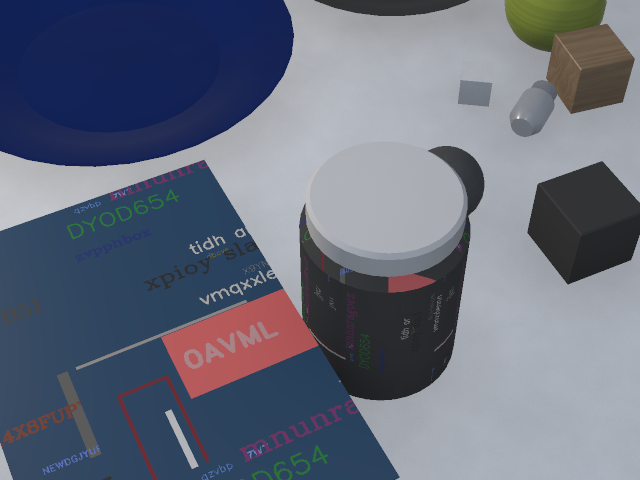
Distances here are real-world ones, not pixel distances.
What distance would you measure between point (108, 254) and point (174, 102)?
0.510 ft

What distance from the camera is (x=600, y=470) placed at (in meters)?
0.492

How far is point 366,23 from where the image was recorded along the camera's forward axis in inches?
28.13

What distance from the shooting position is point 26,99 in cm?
66.0

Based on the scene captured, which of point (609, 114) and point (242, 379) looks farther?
point (609, 114)

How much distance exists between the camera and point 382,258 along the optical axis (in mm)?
435

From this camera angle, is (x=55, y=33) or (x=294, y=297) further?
(x=55, y=33)

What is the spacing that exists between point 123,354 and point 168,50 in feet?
0.874

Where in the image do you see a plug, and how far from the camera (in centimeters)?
(533, 109), 62.5 centimeters

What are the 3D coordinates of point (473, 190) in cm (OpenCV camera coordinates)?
(8.3, -2.7, 56.8)

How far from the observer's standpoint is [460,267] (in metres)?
0.462

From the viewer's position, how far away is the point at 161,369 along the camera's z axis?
0.488 metres

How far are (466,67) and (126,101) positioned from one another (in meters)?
0.214

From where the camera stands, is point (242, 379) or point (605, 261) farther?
point (605, 261)

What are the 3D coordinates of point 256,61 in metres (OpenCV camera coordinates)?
(-0.040, -0.114, 0.667)

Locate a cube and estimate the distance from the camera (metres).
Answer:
(475, 83), 0.646 metres

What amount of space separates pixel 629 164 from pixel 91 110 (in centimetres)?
33.0

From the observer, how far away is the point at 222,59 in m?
0.684

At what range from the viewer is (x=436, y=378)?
517 millimetres
